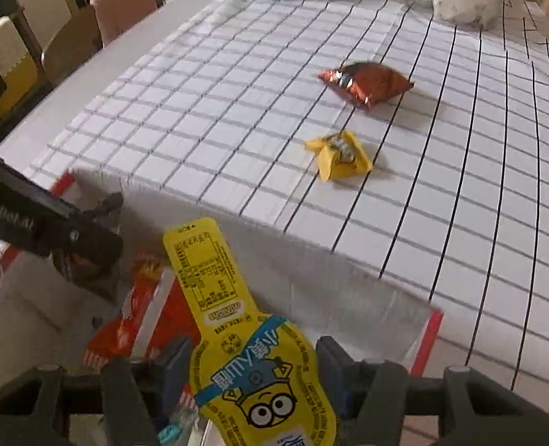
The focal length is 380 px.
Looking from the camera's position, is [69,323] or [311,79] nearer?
[69,323]

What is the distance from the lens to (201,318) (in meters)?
0.143

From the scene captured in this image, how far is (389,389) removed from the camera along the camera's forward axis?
78 millimetres

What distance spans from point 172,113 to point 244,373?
40.6 centimetres

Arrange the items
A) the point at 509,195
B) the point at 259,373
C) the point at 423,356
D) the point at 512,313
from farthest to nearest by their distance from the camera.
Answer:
the point at 509,195, the point at 512,313, the point at 423,356, the point at 259,373

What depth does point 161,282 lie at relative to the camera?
0.271 metres

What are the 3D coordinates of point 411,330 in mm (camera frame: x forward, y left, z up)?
(219, -83, -64)

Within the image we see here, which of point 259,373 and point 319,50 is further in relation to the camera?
point 319,50

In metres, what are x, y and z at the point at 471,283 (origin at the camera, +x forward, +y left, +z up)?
(0.307, -0.174, -0.050)

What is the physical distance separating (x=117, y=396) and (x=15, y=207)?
0.076 m

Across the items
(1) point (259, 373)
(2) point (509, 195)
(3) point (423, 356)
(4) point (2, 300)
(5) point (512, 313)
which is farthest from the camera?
(2) point (509, 195)

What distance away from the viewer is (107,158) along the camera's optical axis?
1.418ft

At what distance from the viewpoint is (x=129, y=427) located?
0.060 meters

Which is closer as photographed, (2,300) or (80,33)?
(2,300)

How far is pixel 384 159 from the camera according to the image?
397 mm

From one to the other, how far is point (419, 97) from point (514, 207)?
0.190 meters

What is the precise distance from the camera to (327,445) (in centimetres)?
12.4

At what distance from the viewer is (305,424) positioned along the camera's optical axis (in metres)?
0.128

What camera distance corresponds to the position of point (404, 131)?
422mm

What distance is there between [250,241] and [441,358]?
17.7cm

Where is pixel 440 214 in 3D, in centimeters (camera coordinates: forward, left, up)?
(35.2, -16.0, 1.0)

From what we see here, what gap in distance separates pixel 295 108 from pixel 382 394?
0.418m

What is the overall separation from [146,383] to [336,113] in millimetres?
408
